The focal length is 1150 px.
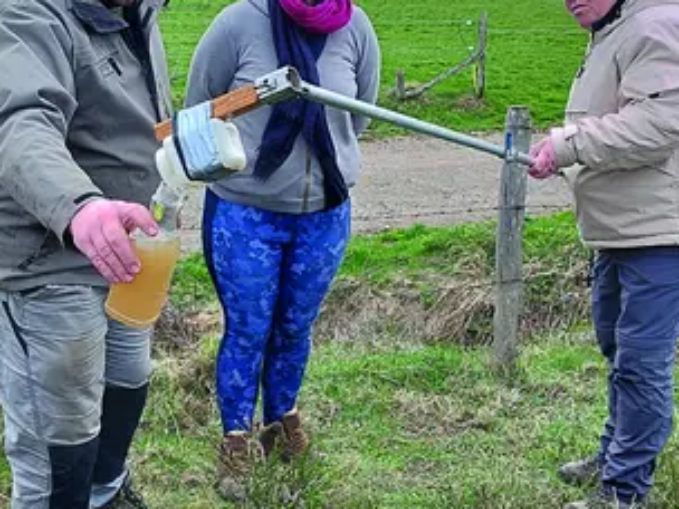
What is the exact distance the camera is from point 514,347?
5792 millimetres

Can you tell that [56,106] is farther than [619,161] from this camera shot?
No

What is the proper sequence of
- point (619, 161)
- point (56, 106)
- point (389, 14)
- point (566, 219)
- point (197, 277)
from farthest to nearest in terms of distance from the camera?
1. point (389, 14)
2. point (566, 219)
3. point (197, 277)
4. point (619, 161)
5. point (56, 106)

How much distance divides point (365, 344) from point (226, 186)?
2744 mm

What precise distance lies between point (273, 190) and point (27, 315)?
3.63 feet

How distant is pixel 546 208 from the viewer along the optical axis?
1131 cm

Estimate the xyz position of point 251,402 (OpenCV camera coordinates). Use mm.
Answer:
(-326, 549, 4212)

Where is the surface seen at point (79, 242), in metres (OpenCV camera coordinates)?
(-0.54, -0.02, 2.36)

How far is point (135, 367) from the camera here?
3516 millimetres

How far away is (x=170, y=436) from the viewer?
483 centimetres

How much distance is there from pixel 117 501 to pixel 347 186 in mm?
1348

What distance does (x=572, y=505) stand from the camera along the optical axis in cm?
406

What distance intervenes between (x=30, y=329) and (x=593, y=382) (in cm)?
340

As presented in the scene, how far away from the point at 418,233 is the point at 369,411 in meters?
3.97

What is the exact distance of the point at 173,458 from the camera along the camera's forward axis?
4.63 metres

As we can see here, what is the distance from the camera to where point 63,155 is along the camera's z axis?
2.55 metres

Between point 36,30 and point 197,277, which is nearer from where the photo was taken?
point 36,30

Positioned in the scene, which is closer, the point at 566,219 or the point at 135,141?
the point at 135,141

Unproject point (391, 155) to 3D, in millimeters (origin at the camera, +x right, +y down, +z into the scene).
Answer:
(671, -1275, 14916)

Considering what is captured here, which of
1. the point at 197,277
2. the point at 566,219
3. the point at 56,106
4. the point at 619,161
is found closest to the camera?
the point at 56,106

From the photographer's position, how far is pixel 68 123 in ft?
9.36

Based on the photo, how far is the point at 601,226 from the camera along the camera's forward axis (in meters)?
3.95

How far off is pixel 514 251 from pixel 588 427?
1.11 meters
